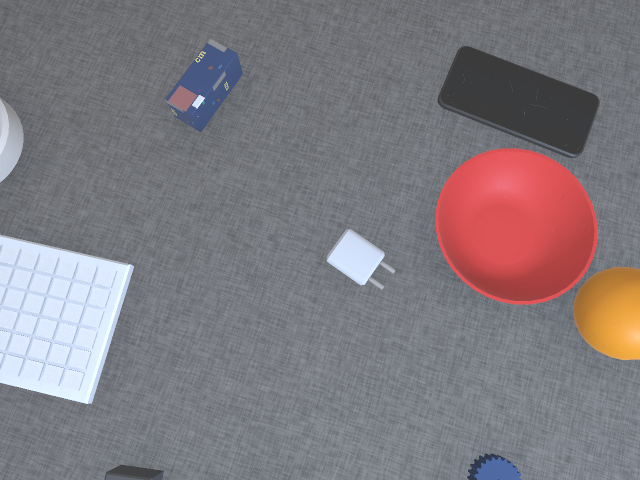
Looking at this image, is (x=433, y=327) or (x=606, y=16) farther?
(x=606, y=16)

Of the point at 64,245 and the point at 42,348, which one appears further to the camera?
the point at 64,245

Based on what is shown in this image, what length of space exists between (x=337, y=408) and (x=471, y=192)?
0.241 metres

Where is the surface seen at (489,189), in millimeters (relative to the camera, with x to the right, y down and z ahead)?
(166, -50, 539)

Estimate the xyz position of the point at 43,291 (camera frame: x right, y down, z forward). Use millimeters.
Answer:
(-256, 48, 510)

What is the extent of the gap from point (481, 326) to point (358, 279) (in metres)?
0.124

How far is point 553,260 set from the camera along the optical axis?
51.8cm

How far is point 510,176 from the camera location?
1.749 ft

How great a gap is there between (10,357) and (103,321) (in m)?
0.086

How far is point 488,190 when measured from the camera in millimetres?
540

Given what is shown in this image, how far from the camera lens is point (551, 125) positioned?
55.5 cm

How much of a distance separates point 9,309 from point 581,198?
53.8 centimetres

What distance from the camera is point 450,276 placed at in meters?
0.529

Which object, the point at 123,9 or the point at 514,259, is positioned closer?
the point at 514,259

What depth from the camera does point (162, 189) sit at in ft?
1.803

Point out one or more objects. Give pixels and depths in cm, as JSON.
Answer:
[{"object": "box", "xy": [205, 85], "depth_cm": 53.1}, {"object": "bowl", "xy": [516, 226], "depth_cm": 53.6}]

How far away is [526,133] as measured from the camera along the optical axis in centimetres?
55.3

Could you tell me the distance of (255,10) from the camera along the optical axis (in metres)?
0.595
